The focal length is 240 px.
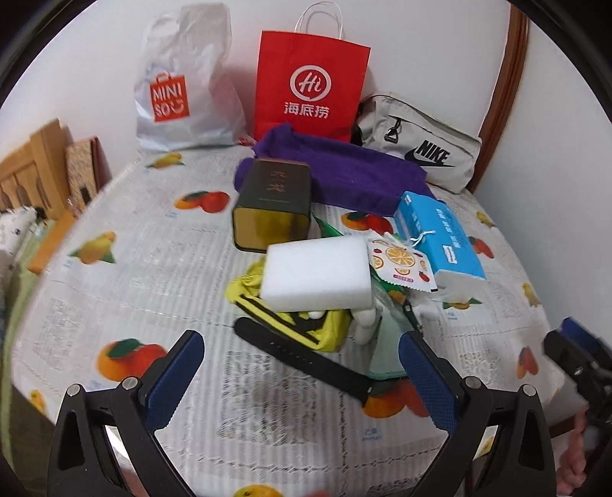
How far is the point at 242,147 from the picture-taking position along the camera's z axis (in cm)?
44.9

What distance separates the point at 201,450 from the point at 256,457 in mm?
42

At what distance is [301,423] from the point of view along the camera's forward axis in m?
0.155

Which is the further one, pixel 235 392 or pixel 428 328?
pixel 428 328

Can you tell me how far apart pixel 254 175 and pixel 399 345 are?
237mm

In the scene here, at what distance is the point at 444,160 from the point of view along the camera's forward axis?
0.454 m

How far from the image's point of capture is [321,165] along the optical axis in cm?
42.4

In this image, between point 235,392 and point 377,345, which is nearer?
point 235,392

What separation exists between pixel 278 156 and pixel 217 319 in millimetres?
341

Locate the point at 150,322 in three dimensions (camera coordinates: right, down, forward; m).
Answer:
(-0.144, 0.054, 0.185)

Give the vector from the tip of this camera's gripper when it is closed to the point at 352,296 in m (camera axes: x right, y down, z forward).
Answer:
(0.036, -0.013, 0.030)

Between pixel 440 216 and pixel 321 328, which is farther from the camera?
pixel 440 216

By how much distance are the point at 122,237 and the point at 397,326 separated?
1.113 feet

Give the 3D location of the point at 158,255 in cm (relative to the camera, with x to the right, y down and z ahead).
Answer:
(-16.6, -1.1, 23.7)

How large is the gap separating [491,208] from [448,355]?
2.203 ft

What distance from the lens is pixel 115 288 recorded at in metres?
0.197

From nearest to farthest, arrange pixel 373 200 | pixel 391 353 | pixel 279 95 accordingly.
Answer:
pixel 391 353 < pixel 373 200 < pixel 279 95

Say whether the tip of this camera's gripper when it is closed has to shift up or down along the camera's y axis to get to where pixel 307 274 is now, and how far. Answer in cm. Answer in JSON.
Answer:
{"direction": "up", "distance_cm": 2.8}

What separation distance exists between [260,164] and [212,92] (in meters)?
0.222

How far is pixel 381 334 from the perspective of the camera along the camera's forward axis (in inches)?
7.36

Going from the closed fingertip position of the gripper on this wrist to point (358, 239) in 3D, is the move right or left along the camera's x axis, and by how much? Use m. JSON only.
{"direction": "right", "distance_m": 0.042}

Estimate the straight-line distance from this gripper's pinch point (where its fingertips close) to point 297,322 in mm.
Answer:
56

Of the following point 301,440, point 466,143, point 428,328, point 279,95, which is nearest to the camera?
point 301,440

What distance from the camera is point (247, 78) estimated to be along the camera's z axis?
1.427 feet

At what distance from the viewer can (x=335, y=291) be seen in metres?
0.159

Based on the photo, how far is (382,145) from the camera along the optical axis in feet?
1.532

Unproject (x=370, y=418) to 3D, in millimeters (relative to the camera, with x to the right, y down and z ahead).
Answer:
(58, 129, 162)
